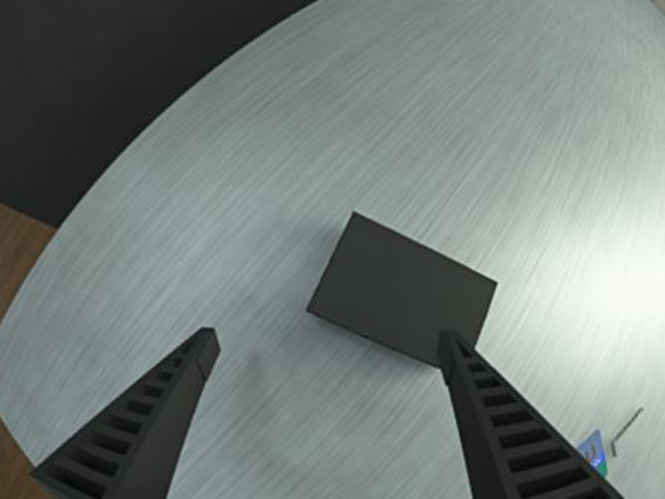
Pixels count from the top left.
The depth of the box seen at (399, 292) is 140 mm.
Comparing how far the surface at (490, 87) and the surface at (475, 310) are from the camera, the farther is the surface at (490, 87).
The hex key seen at (625, 431) is at a depth of 157 mm.
